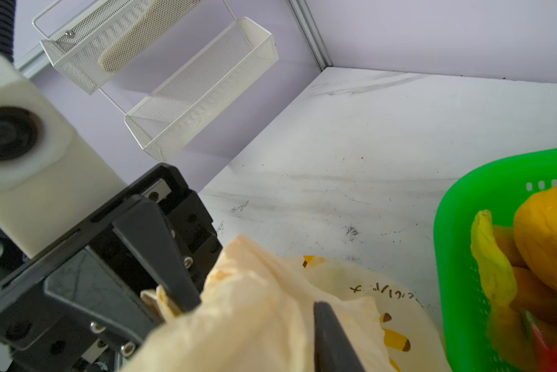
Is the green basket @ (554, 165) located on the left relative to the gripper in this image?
No.
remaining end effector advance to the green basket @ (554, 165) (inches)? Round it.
4 in.
